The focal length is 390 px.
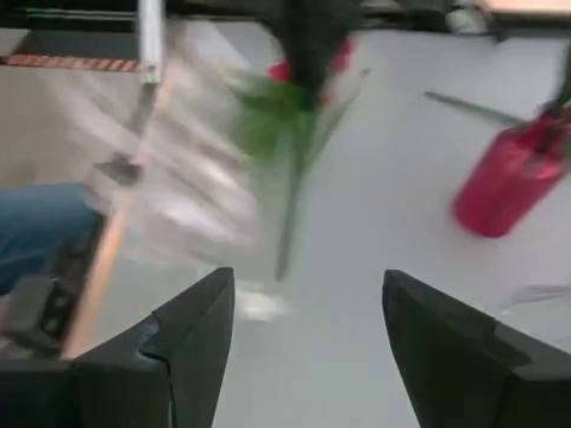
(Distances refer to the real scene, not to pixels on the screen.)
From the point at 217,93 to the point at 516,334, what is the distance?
0.45 meters

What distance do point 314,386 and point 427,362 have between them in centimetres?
22.9

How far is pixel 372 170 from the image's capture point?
406 mm

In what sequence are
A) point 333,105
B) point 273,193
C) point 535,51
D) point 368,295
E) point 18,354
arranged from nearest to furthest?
point 18,354, point 368,295, point 273,193, point 333,105, point 535,51

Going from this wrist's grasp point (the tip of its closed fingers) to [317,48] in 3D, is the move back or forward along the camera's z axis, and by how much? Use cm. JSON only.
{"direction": "forward", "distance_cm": 15.4}

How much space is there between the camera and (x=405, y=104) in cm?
46.2

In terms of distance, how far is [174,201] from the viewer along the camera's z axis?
375 millimetres

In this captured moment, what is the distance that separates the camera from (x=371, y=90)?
47.2 centimetres

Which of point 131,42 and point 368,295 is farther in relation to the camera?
point 131,42

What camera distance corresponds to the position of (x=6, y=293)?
0.58 meters

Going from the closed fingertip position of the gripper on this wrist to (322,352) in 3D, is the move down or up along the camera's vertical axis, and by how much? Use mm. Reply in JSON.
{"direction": "down", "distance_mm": 90}

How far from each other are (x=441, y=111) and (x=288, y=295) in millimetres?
295

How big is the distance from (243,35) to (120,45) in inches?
6.94

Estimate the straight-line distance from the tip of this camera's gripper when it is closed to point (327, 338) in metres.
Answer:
0.22

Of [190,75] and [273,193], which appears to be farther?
[190,75]

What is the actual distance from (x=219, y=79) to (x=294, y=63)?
9.03 inches

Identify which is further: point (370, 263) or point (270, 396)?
point (370, 263)

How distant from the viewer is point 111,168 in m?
0.39

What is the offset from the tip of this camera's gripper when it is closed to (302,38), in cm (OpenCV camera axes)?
(0.4, -13.8, 15.1)

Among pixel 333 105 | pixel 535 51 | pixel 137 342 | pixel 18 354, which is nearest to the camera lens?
pixel 137 342

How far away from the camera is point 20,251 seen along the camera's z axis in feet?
1.84

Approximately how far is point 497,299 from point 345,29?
10.00 inches

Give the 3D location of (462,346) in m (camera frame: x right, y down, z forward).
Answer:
(0.032, 0.024, 0.069)

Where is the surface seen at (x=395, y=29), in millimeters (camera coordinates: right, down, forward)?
(153, -258, 537)

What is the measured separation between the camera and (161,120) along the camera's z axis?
43.6 cm

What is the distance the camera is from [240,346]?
0.989 feet

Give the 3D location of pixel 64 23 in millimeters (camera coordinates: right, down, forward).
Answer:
(-312, -270, 532)
